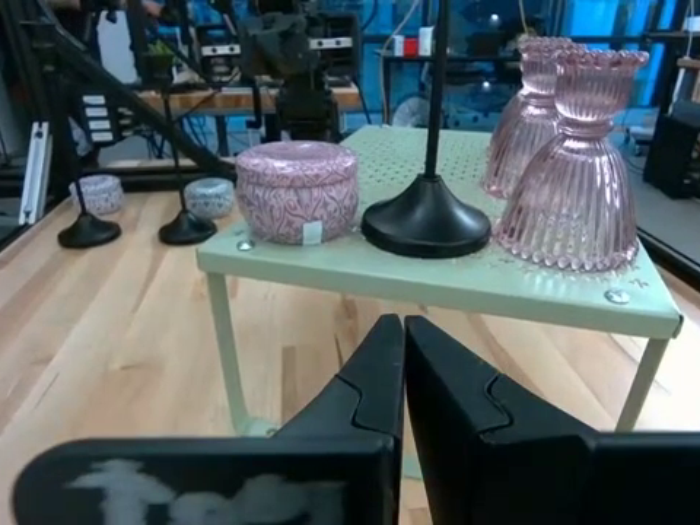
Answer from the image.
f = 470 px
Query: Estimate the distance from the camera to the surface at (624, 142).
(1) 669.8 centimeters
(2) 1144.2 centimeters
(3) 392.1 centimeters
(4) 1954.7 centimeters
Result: (3) 392.1 centimeters
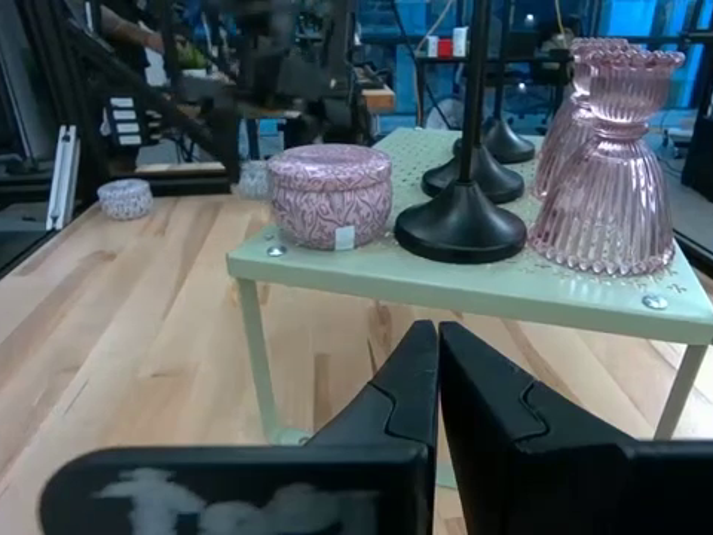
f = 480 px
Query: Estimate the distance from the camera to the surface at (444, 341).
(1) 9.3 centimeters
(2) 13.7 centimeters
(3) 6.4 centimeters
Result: (1) 9.3 centimeters
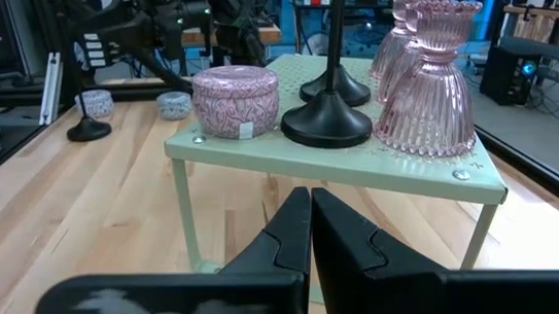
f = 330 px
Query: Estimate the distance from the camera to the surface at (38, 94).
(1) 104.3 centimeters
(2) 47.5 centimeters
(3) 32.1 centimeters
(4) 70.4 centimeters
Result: (4) 70.4 centimeters
